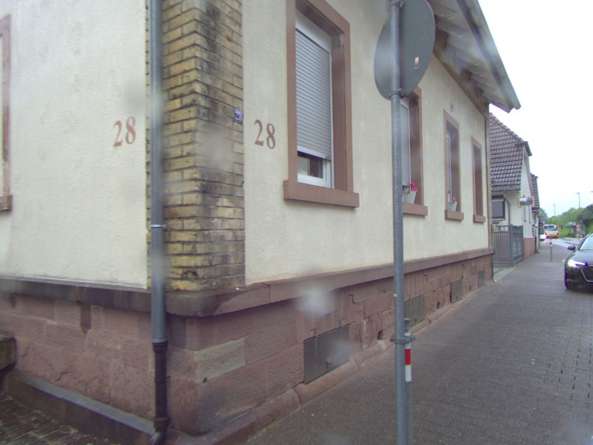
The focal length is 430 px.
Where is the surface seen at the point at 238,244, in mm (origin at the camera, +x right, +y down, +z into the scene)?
(-435, 154, 3152)

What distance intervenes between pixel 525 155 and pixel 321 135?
82.5 ft

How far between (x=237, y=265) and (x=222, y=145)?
2.76 ft

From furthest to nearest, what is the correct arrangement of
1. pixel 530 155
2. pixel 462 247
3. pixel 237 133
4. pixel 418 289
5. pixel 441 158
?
1. pixel 530 155
2. pixel 462 247
3. pixel 441 158
4. pixel 418 289
5. pixel 237 133

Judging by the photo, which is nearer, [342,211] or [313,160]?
[342,211]

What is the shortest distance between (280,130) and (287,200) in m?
0.58

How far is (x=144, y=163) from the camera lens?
306cm

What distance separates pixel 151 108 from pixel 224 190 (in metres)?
0.75

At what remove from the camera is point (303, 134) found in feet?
14.3

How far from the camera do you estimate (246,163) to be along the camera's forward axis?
10.6ft

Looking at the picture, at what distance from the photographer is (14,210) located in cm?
432

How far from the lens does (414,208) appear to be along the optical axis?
662cm

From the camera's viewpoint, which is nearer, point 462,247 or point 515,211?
point 462,247

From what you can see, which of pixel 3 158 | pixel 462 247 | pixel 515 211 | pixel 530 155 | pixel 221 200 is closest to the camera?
pixel 221 200

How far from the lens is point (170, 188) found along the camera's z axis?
9.51 feet

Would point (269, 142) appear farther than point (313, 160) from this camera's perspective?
No

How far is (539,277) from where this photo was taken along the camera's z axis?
13.7 m

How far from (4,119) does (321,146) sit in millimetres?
3479

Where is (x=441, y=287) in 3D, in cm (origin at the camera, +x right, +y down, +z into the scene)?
(259, 112, 791)

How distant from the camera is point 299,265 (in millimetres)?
3907

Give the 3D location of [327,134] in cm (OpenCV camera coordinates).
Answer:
(34, -93, 481)

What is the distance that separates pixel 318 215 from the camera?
4269 millimetres

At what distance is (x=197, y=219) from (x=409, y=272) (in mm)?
4324
